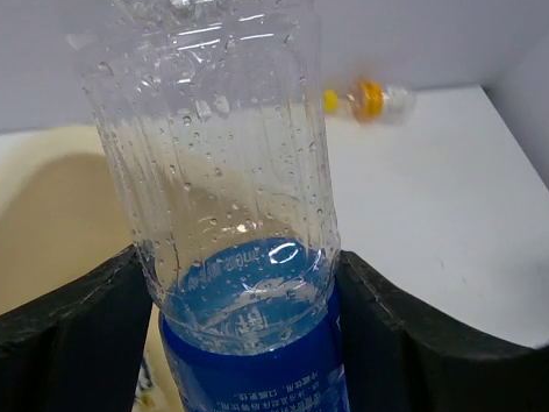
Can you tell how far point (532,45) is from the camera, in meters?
0.806 m
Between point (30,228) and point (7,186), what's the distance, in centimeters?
5.7 cm
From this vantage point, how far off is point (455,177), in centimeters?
73.4 cm
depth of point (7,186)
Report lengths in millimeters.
241 mm
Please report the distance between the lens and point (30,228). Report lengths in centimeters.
29.0 cm
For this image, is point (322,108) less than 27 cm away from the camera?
No
